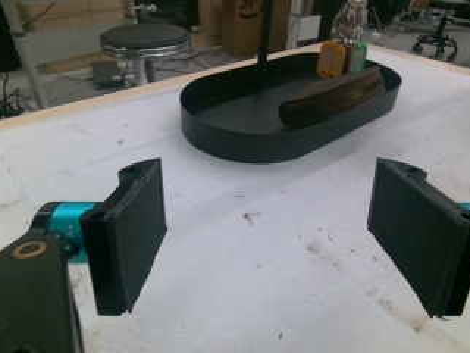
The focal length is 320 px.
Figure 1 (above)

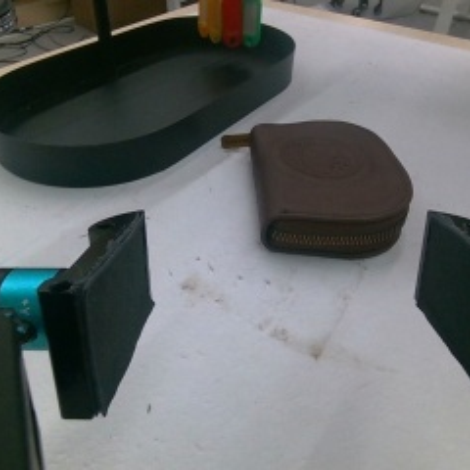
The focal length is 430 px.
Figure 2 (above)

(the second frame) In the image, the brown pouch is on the right.
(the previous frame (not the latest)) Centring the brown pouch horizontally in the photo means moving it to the left.
